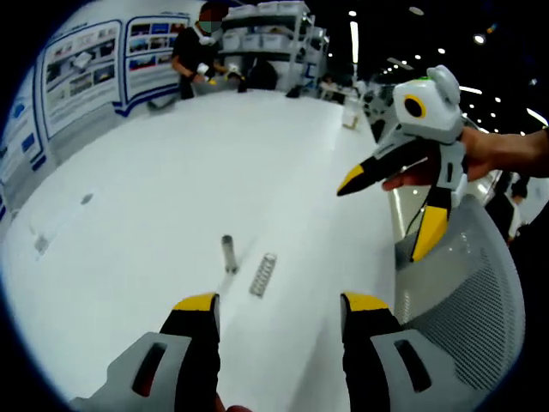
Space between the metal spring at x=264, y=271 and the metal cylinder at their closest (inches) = 0.8
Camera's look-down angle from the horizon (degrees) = 42
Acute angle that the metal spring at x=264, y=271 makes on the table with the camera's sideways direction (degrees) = 69
